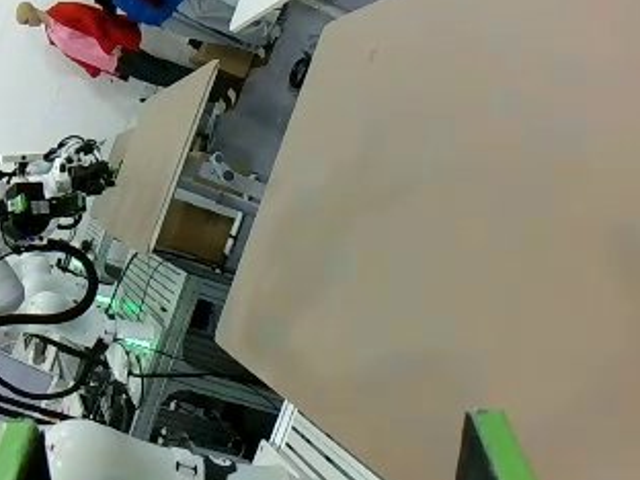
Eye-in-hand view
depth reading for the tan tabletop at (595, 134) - 60.2 cm
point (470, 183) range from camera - 74.9 cm
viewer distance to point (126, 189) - 271.3 cm
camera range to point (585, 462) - 49.8 cm
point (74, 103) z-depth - 508.4 cm
